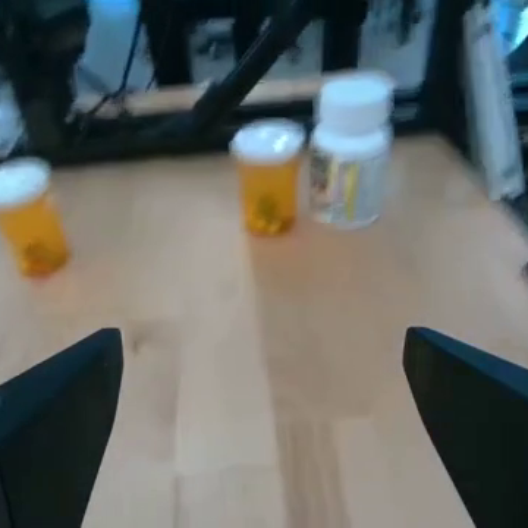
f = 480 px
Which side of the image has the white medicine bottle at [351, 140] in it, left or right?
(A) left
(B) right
(B)
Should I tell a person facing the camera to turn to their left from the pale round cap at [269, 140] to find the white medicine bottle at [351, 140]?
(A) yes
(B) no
(A)
